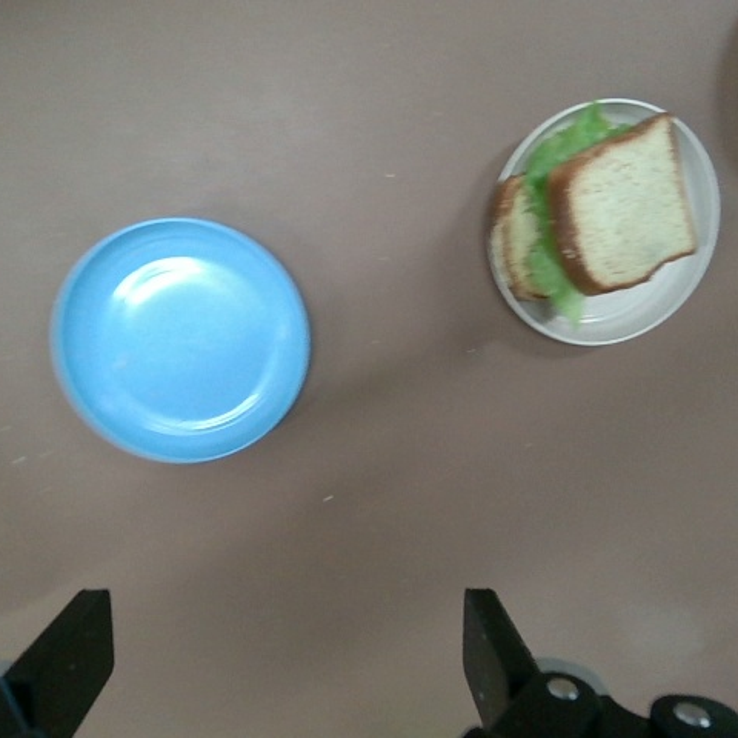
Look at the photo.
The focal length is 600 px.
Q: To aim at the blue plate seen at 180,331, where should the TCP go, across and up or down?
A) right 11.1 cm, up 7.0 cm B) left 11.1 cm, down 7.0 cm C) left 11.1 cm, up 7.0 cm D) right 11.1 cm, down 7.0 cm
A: C)
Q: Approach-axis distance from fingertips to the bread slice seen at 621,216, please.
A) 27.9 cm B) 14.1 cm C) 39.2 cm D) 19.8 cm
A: A)
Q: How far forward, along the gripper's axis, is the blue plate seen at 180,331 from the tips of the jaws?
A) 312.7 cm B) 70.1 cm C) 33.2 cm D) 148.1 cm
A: C)
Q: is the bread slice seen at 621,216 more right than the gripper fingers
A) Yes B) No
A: A)
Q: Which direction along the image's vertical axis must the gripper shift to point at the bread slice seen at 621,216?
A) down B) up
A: B)
